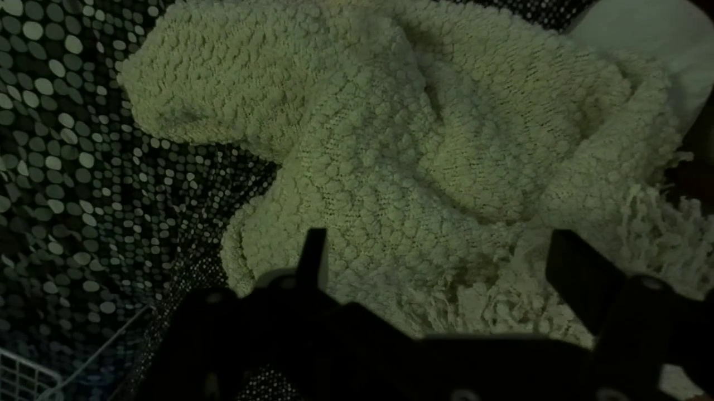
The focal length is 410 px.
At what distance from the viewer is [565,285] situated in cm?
14.8

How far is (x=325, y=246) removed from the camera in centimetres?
15.2

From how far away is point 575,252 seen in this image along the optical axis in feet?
0.460

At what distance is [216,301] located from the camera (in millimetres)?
106

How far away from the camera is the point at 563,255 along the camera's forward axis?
0.150 meters
